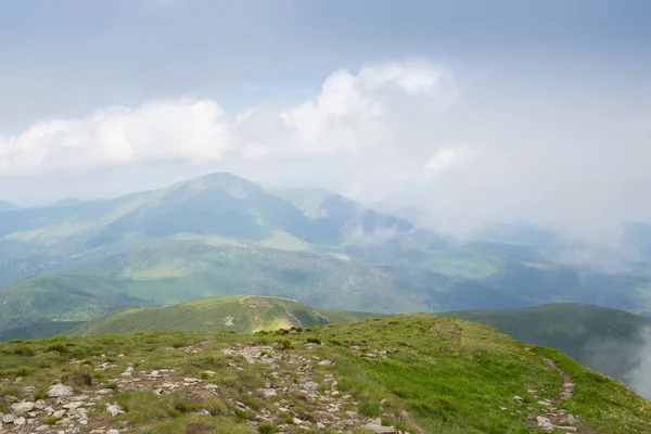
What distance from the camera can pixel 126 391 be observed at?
18.8m

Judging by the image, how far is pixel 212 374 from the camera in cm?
2200

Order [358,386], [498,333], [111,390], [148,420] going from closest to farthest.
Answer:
[148,420]
[111,390]
[358,386]
[498,333]

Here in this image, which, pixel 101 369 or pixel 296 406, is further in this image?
pixel 101 369

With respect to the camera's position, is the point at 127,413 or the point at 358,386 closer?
the point at 127,413

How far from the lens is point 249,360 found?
1083 inches

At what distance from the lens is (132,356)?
28453mm

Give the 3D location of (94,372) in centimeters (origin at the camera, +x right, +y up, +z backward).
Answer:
(-1298, -876, -2197)

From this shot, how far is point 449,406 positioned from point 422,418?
3722mm

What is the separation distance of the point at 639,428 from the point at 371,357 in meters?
18.2

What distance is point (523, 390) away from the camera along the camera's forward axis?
105 ft

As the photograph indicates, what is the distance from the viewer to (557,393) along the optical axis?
32312 mm

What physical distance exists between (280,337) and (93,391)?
68.2 feet

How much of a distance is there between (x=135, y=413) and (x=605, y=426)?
1079 inches

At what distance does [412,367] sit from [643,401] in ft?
75.9

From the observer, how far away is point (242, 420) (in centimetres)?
1670

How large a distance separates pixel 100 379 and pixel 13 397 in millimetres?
4185

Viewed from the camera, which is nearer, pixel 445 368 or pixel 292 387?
pixel 292 387

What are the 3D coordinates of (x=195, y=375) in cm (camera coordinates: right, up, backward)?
(-725, -888, -2181)

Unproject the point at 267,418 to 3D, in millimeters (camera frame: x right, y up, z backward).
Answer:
(-2629, -9114, -17672)

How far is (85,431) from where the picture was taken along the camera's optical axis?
14.5 meters

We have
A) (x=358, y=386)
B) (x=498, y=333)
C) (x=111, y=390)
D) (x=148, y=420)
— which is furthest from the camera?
(x=498, y=333)

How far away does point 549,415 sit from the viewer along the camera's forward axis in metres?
26.7
